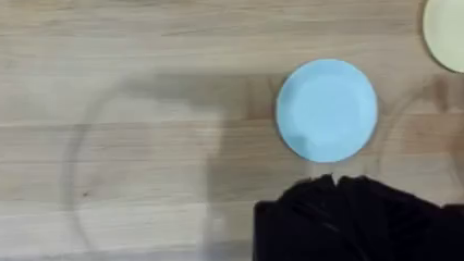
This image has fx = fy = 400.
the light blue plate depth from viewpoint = 44 centimeters
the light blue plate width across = 11 centimeters
